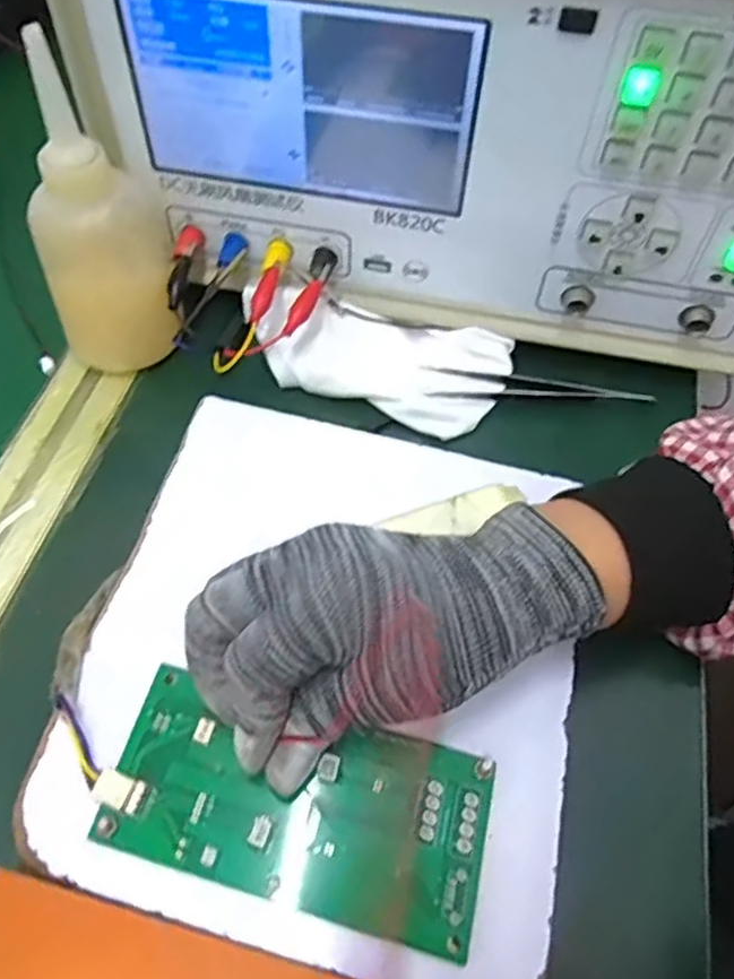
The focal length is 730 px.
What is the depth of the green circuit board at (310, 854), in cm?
26.4
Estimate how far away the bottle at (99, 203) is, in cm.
35.4
